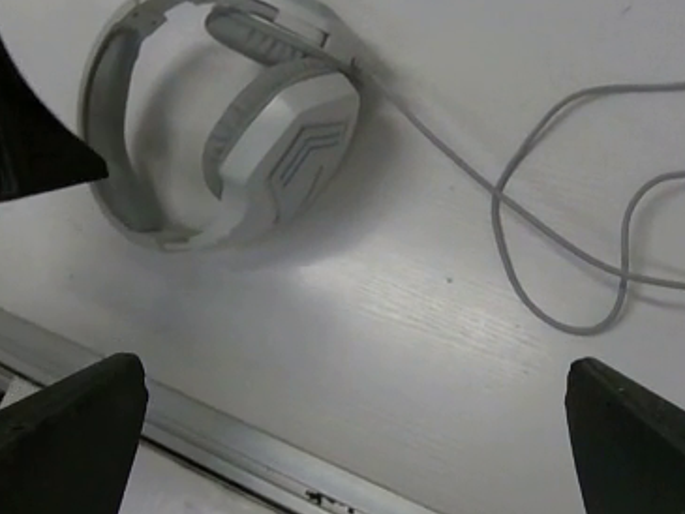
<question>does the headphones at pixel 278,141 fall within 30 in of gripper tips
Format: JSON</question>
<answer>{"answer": true}</answer>
